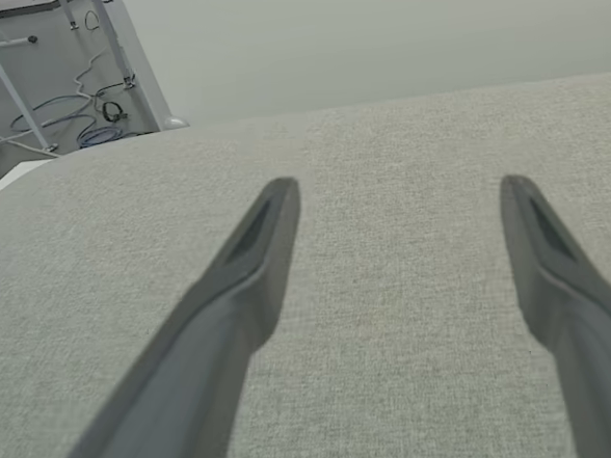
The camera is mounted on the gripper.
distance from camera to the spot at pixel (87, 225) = 15 inches.
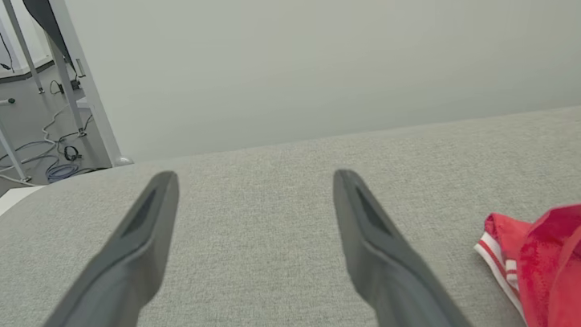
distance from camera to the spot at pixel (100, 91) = 29 inches.
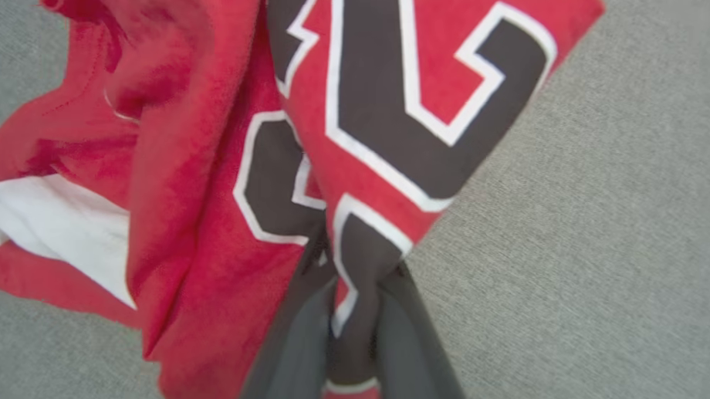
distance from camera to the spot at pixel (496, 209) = 8 inches.
